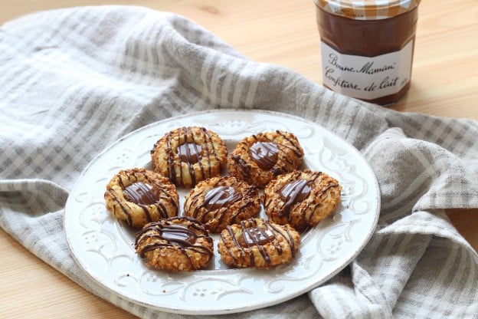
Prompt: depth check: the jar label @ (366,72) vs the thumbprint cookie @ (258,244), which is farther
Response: jar label

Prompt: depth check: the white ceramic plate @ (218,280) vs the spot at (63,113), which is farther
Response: spot at (63,113)

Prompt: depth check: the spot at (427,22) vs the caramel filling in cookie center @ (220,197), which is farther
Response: spot at (427,22)

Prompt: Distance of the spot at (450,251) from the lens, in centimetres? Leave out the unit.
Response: 74.2

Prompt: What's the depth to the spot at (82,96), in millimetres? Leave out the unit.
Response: 911

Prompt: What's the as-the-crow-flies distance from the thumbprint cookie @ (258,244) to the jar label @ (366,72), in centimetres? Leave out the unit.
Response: 18.9

